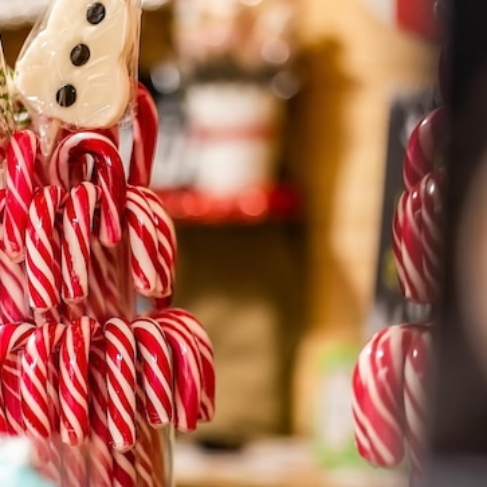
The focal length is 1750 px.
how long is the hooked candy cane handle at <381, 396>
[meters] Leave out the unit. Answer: 0.060
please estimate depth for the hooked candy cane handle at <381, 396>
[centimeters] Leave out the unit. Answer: 74.9
